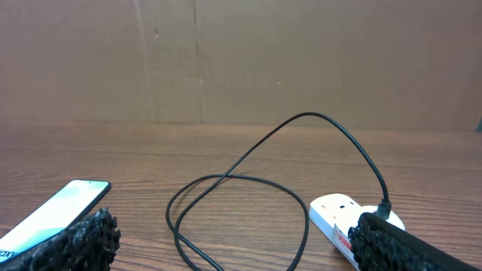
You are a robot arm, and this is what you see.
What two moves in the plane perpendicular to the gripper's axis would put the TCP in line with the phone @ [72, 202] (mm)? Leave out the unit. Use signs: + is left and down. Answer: (257, 178)
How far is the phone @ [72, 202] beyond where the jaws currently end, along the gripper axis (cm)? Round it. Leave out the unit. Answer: 22
